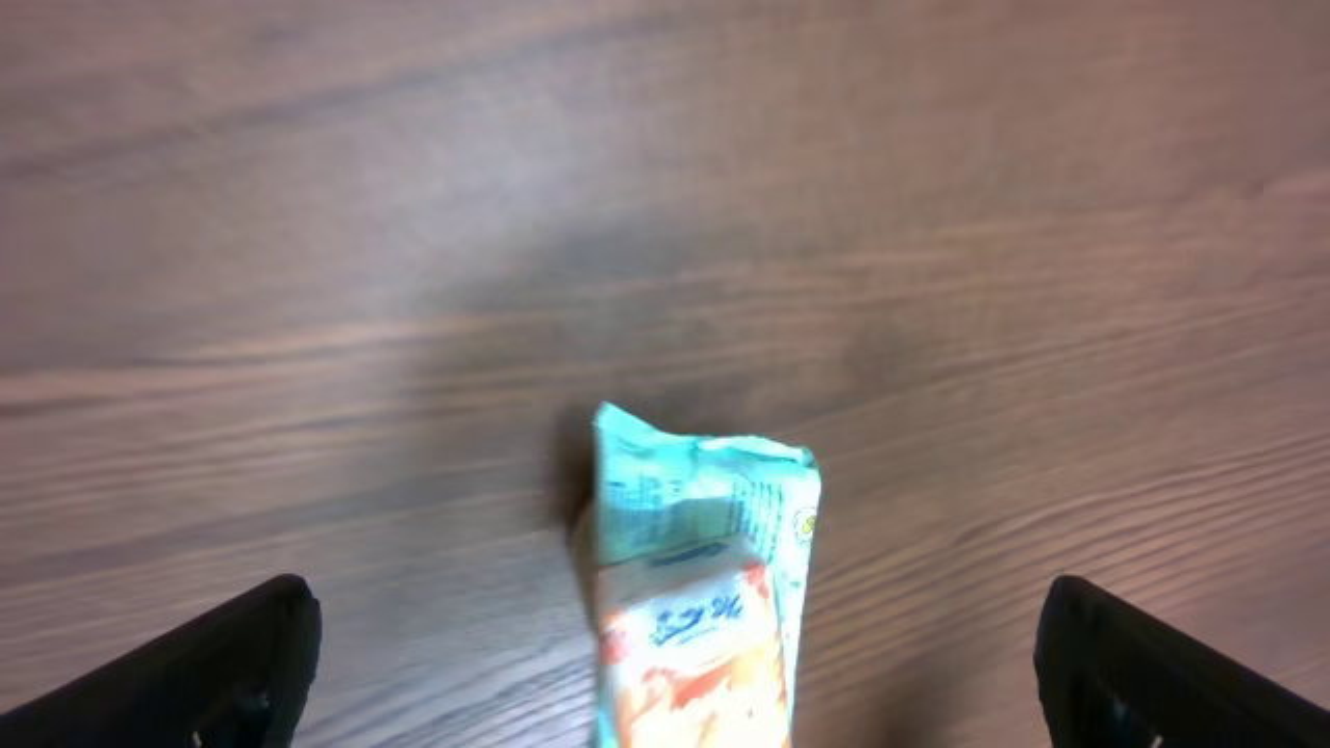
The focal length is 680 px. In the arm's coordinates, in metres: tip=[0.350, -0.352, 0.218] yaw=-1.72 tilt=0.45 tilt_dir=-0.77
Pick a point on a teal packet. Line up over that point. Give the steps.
Teal packet: at (690, 489)
Spot straight below the gripper: (531, 405)
Offset right in the image ≈ 0.042 m
Offset up in the image ≈ -0.014 m
Image right, in the arm's axes = (cos(yaw), sin(yaw)) = (cos(-1.72), sin(-1.72)) = (-0.149, -0.989)
Image up, in the arm's axes = (-sin(yaw), cos(yaw)) = (0.989, -0.149)
Move = offset right × image right + offset up × image up = 0.042 × (-0.149, -0.989) + (-0.014) × (0.989, -0.149) = (-0.020, -0.039) m
Target = tip + move = (0.350, -0.352) + (-0.020, -0.039) = (0.330, -0.391) m
Distance to move = √((-0.020)² + (-0.039)²) = 0.044 m
Lined up before moving (within 0.02 m)? 0.044 ≥ 0.02, so no
